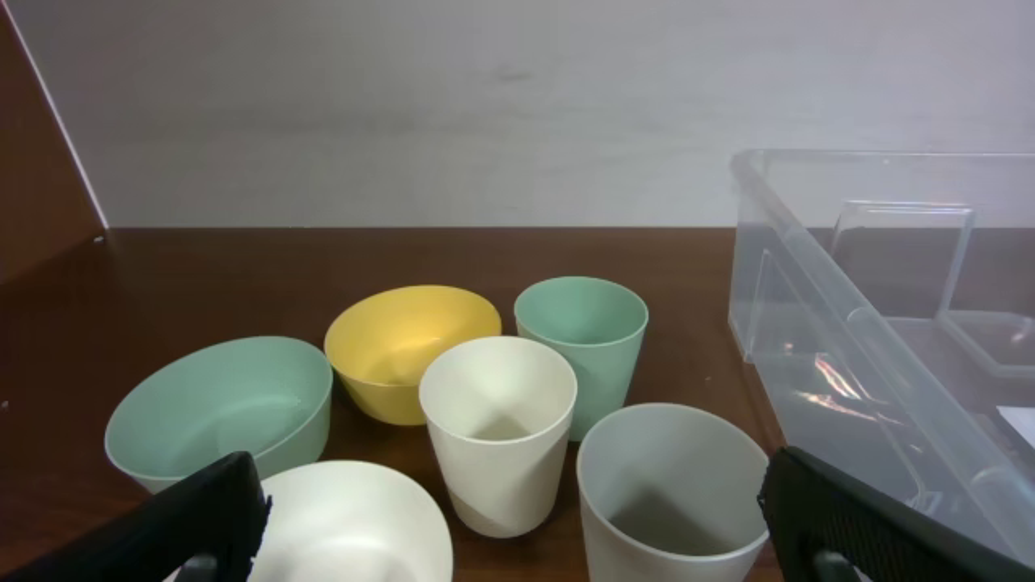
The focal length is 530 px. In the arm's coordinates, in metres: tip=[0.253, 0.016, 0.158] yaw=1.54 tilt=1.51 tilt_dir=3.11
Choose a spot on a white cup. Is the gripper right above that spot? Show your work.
White cup: at (497, 385)
Going straight down, the gripper lands: below the image
Error right in the image ~ -0.014 m
Error up in the image ~ 0.168 m
Image right, in the arm's axes = (cos(yaw), sin(yaw)) = (cos(1.54), sin(1.54)) = (0.031, 1.000)
Image up, in the arm's axes = (-sin(yaw), cos(yaw)) = (-1.000, 0.031)
Move = error right * image right + error up * image up = -0.014 * (0.031, 1.000) + 0.168 * (-1.000, 0.031) = (-0.168, -0.009) m
Target = tip + move = (0.253, 0.016) + (-0.168, -0.009) = (0.085, 0.007) m
Length of the move = sqrt((-0.168)**2 + (-0.009)**2) = 0.168 m
Lined up (within 0.02 m)? 0.168 >= 0.02, so no
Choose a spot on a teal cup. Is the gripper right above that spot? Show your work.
Teal cup: at (579, 314)
Going straight down, the gripper lands: below the image
Error right in the image ~ 0.039 m
Error up in the image ~ 0.232 m
Image right, in the arm's axes = (cos(yaw), sin(yaw)) = (cos(1.54), sin(1.54)) = (0.031, 1.000)
Image up, in the arm's axes = (-sin(yaw), cos(yaw)) = (-1.000, 0.031)
Move = error right * image right + error up * image up = 0.039 * (0.031, 1.000) + 0.232 * (-1.000, 0.031) = (-0.231, 0.046) m
Target = tip + move = (0.253, 0.016) + (-0.231, 0.046) = (0.022, 0.062) m
Length of the move = sqrt((-0.231)**2 + 0.046**2) = 0.236 m
Lined up (within 0.02 m)? 0.236 >= 0.02, so no
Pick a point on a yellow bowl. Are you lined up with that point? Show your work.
Yellow bowl: at (393, 332)
Going straight down, the gripper lands: below the image
Error right in the image ~ -0.101 m
Error up in the image ~ 0.276 m
Image right, in the arm's axes = (cos(yaw), sin(yaw)) = (cos(1.54), sin(1.54)) = (0.031, 1.000)
Image up, in the arm's axes = (-sin(yaw), cos(yaw)) = (-1.000, 0.031)
Move = error right * image right + error up * image up = -0.101 * (0.031, 1.000) + 0.276 * (-1.000, 0.031) = (-0.279, -0.092) m
Target = tip + move = (0.253, 0.016) + (-0.279, -0.092) = (-0.026, -0.076) m
Length of the move = sqrt((-0.279)**2 + (-0.092)**2) = 0.294 m
Lined up (within 0.02 m)? 0.294 >= 0.02, so no
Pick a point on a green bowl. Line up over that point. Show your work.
Green bowl: at (238, 398)
Going straight down, the gripper lands: below the image
Error right in the image ~ -0.193 m
Error up in the image ~ 0.207 m
Image right, in the arm's axes = (cos(yaw), sin(yaw)) = (cos(1.54), sin(1.54)) = (0.031, 1.000)
Image up, in the arm's axes = (-sin(yaw), cos(yaw)) = (-1.000, 0.031)
Move = error right * image right + error up * image up = -0.193 * (0.031, 1.000) + 0.207 * (-1.000, 0.031) = (-0.213, -0.187) m
Target = tip + move = (0.253, 0.016) + (-0.213, -0.187) = (0.040, -0.171) m
Length of the move = sqrt((-0.213)**2 + (-0.187)**2) = 0.283 m
Lined up before moving (within 0.02 m)? 0.283 >= 0.02, so no
